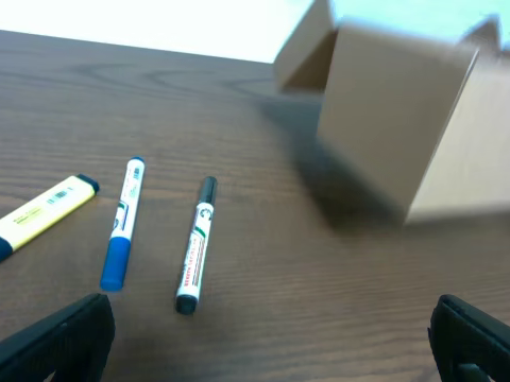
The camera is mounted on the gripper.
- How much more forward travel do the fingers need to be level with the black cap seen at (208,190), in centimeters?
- 21.8cm along the approach axis.
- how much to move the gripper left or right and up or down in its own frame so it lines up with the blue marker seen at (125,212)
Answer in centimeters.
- Shift 11.6cm left and 6.6cm down.
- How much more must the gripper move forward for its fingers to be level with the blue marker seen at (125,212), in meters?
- The blue marker seen at (125,212): 0.171m.
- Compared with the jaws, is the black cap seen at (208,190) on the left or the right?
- It's left for the black cap seen at (208,190).
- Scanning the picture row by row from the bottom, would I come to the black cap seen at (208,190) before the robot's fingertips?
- No.
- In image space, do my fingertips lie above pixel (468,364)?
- Yes.
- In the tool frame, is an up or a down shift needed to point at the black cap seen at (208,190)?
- You'd move down.
